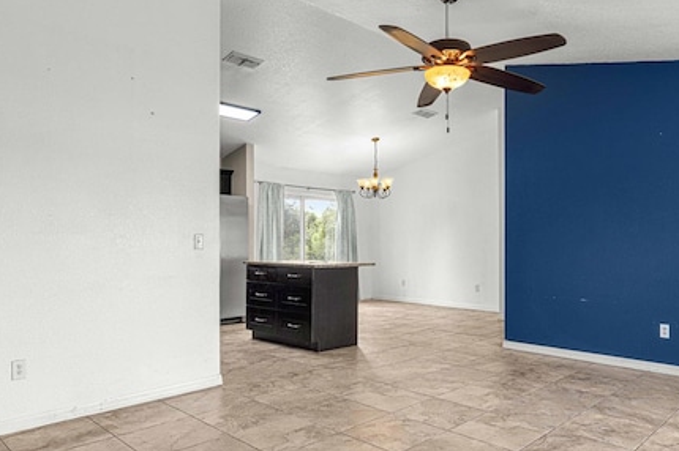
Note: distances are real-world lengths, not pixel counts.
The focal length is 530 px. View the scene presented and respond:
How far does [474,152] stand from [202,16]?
5.40 meters

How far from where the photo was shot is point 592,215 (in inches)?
184

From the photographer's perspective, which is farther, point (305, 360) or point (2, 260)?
point (305, 360)

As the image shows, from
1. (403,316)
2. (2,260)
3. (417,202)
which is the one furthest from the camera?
(417,202)

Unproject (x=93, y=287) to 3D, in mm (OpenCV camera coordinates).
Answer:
(-1530, 398, 3524)

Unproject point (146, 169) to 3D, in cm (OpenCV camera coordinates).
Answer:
(-129, -37, 376)

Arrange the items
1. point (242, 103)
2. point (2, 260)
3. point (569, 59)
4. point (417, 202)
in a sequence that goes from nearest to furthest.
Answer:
1. point (2, 260)
2. point (569, 59)
3. point (242, 103)
4. point (417, 202)

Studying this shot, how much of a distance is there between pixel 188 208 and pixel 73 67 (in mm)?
1120

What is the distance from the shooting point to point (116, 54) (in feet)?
12.0

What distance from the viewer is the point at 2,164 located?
3221 mm

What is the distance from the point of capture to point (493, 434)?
2.93 m

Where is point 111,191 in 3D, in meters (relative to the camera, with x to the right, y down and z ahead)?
(-1.45, -0.21, 3.61)

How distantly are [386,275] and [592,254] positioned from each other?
562cm

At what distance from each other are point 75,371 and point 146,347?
1.46 ft

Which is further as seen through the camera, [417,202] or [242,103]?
[417,202]

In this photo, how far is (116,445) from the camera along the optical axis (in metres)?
2.96

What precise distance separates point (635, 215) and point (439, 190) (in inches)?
184

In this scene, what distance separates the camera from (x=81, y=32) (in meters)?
3.51

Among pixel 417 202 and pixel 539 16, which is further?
pixel 417 202

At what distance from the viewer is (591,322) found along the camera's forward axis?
4654 mm

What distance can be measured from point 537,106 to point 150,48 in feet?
11.3

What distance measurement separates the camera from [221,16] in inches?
179

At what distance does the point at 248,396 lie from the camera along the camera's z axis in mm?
3789
